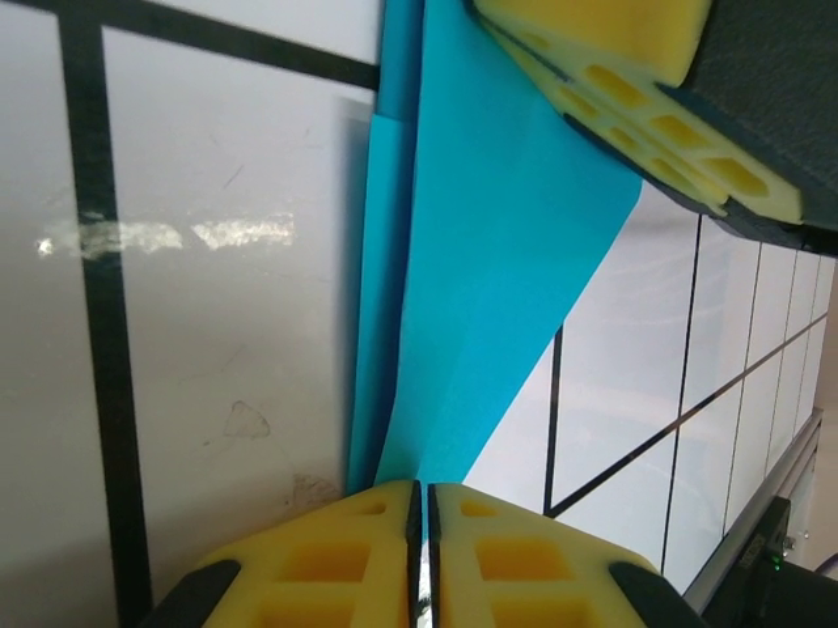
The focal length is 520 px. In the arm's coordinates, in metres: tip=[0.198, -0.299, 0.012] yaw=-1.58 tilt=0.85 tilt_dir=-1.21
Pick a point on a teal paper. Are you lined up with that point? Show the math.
Teal paper: pixel (521, 208)
Spot straight below the gripper: (402, 494)
Gap right in the image ≈ 0.032 m
Gap up in the image ≈ 0.053 m
Image right, in the arm's axes = (cos(yaw), sin(yaw)) = (cos(-1.58), sin(-1.58)) = (-0.009, -1.000)
Image up, in the arm's axes = (-sin(yaw), cos(yaw)) = (1.000, -0.009)
Move = gap right * image right + gap up * image up = 0.032 * (-0.009, -1.000) + 0.053 * (1.000, -0.009) = (0.053, -0.032) m
Goal = tip + move = (0.198, -0.299) + (0.053, -0.032) = (0.251, -0.331) m
Length of the move = sqrt(0.053^2 + (-0.032)^2) = 0.062 m
Lined up (within 0.02 m)? 0.062 >= 0.02, so no
